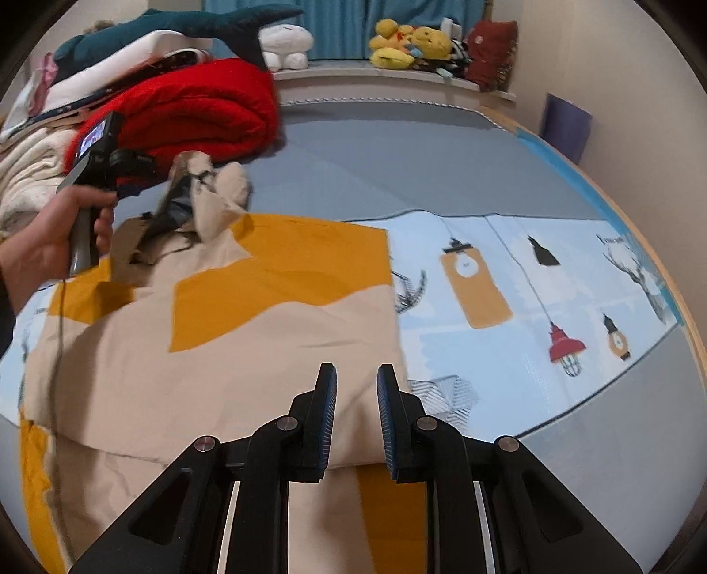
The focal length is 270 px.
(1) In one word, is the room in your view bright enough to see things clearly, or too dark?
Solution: Bright
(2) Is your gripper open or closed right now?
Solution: Open, with nothing between the jaws
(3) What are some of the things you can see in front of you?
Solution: A bed, beige and mustard fabric, folded bedding, plush toys, a hand holding a black device
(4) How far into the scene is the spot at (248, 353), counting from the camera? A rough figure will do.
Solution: 24 centimeters
